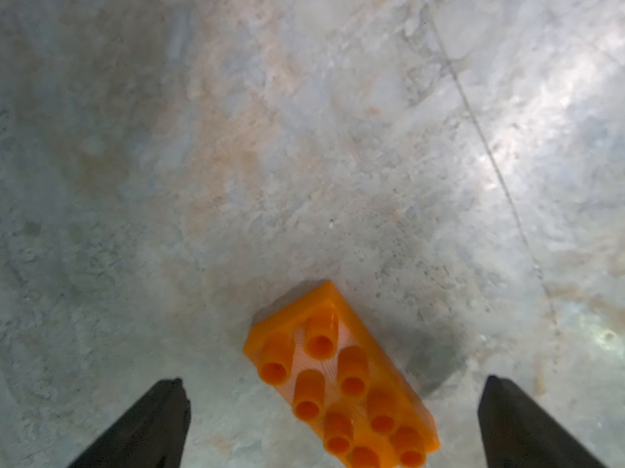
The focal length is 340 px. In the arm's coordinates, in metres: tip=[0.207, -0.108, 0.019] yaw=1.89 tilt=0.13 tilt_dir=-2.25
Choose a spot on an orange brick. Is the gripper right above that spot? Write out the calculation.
Orange brick: at (340, 381)
Where the gripper would land: (332, 383)
Gap right in the picture ~ 0.003 m
Gap up in the picture ~ 0.002 m
Picture right, in the arm's axes = (cos(yaw), sin(yaw)) = (cos(1.89), sin(1.89)) = (-0.314, 0.949)
Picture up, in the arm's axes = (-sin(yaw), cos(yaw)) = (-0.949, -0.314)
Move = gap right * picture right + gap up * picture up = 0.003 * (-0.314, 0.949) + 0.002 * (-0.949, -0.314) = (-0.003, 0.002) m
Goal = tip + move = (0.207, -0.108) + (-0.003, 0.002) = (0.204, -0.106) m
Length of the move = sqrt((-0.003)**2 + 0.002**2) = 0.004 m
Lined up (within 0.02 m)? 0.004 < 0.02, so yes
